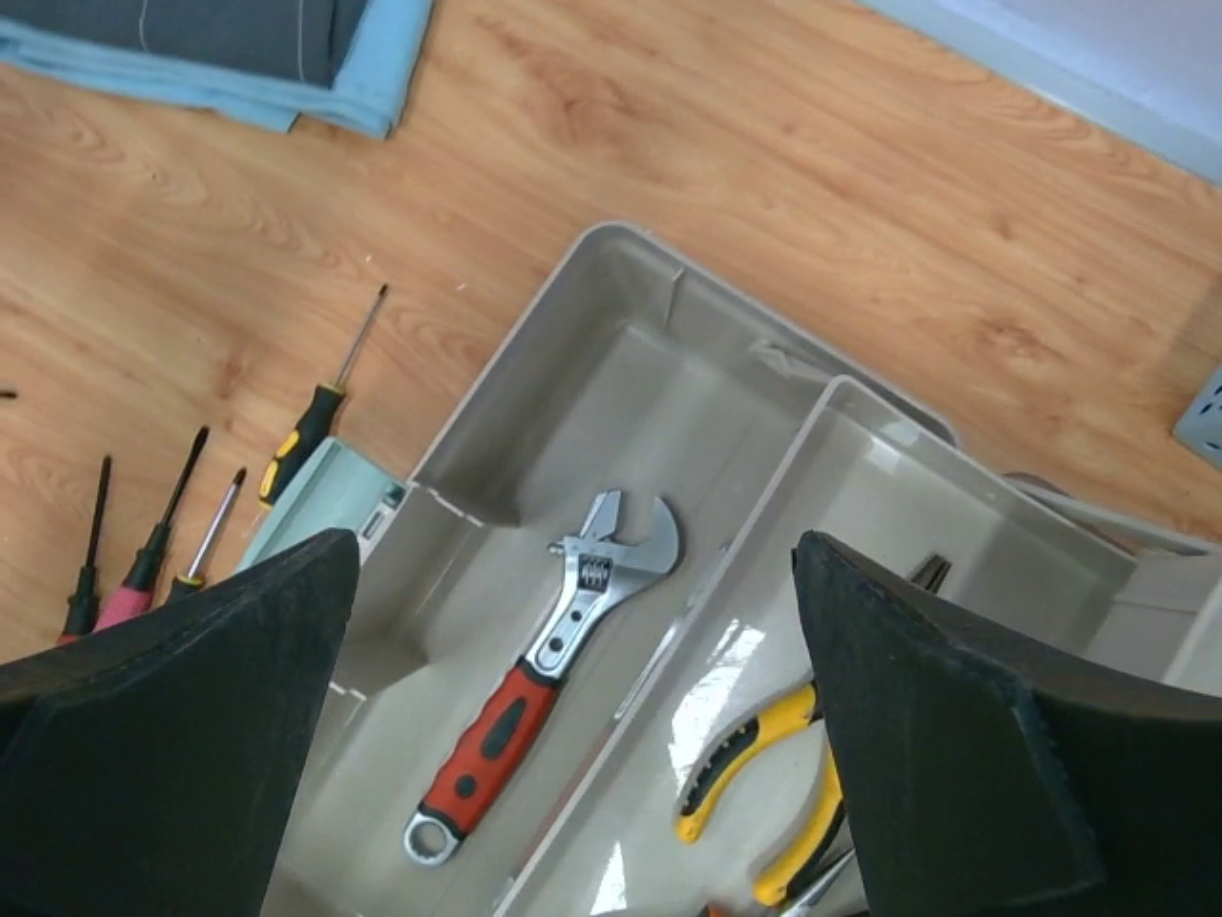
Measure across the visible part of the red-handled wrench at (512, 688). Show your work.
True size ≈ 24.6 cm
Opposite edges: (405, 829), (658, 498)
Size in pixels = √((658 - 405)² + (829 - 498)²) = 417 px
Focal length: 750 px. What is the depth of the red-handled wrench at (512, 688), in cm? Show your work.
Depth = focal length × true size / size in pixels = 750 × 24.6 / 417 = 44.2 cm
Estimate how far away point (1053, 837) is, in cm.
6.6
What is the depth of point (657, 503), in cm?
44.8
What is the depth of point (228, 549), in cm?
46.8
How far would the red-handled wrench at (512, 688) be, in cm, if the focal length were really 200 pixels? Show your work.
Depth = focal length × true size / size in pixels = 200 × 24.6 / 417 = 11.8 cm
